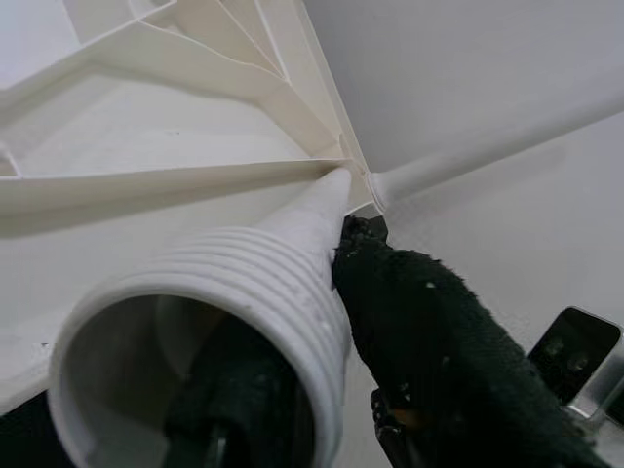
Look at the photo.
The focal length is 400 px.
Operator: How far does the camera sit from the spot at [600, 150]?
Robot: 530 mm
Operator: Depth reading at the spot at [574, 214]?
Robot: 564 mm
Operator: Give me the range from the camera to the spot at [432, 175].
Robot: 477 mm
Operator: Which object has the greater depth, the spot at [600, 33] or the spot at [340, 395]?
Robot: the spot at [600, 33]
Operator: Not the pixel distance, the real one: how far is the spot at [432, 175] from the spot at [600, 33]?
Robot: 285 mm
